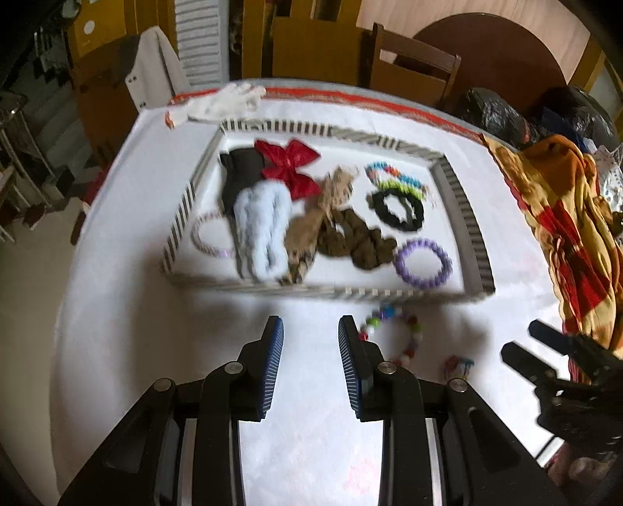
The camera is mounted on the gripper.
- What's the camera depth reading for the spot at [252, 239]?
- about 18.0 cm
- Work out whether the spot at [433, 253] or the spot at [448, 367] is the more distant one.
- the spot at [433, 253]
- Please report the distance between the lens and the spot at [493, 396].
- about 18.5 cm
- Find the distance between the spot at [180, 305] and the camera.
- about 19.3 cm
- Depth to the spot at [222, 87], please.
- about 38.3 cm
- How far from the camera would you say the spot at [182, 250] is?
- about 20.7 cm
